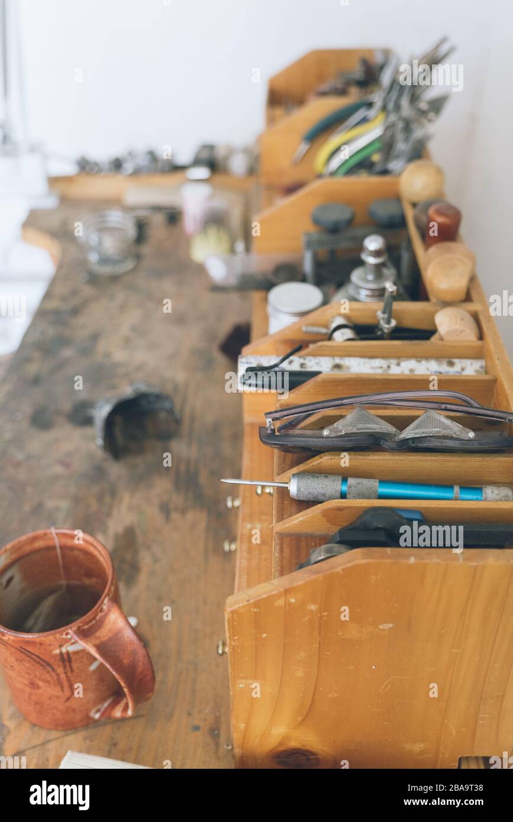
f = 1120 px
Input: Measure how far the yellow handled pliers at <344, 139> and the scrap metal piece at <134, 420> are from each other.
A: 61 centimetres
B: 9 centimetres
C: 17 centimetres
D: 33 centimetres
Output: D: 33 centimetres
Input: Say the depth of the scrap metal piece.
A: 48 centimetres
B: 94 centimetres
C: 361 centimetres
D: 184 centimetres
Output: B: 94 centimetres
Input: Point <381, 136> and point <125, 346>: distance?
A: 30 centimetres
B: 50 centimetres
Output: A: 30 centimetres
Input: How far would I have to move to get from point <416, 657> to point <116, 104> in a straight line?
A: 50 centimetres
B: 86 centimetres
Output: B: 86 centimetres
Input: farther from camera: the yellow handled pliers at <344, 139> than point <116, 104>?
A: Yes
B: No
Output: B: No
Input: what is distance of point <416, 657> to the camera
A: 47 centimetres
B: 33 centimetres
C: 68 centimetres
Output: C: 68 centimetres
